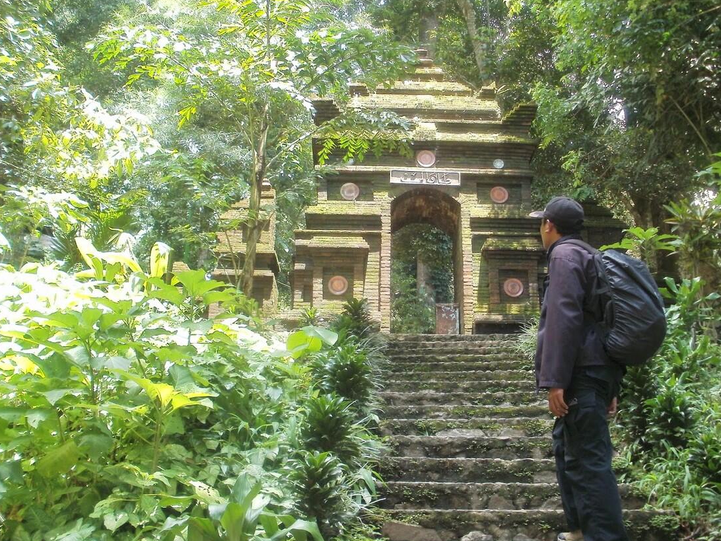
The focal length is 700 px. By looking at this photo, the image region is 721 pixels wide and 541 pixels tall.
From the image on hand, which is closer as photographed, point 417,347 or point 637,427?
point 637,427

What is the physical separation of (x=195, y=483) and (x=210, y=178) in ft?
26.5

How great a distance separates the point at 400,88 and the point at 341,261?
347cm

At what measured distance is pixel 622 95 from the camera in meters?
10.1

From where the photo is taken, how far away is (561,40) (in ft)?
33.3

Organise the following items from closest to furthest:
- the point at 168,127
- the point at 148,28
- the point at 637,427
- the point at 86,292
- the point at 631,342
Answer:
1. the point at 631,342
2. the point at 86,292
3. the point at 637,427
4. the point at 148,28
5. the point at 168,127

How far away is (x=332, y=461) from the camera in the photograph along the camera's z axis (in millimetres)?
3457

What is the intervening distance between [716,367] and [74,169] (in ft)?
21.1

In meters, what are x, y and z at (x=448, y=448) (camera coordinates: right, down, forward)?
(0.63, 1.27, 4.91)

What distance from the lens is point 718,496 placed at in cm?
357

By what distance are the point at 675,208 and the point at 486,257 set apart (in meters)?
4.38

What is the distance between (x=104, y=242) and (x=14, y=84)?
2.37 meters

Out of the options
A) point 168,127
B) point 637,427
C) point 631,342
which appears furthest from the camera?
point 168,127

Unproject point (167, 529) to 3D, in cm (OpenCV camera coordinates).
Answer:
(-79, 106, 283)

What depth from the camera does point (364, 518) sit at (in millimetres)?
3847

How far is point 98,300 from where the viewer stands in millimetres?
3350

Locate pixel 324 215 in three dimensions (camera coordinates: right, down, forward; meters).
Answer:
(-0.58, -0.88, 11.20)

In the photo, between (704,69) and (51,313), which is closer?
(51,313)

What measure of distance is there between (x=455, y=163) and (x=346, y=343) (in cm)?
656

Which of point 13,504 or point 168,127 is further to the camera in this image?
point 168,127

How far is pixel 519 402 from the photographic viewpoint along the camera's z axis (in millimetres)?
5993

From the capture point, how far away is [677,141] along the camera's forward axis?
32.5 feet

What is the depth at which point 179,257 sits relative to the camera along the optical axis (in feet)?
56.2
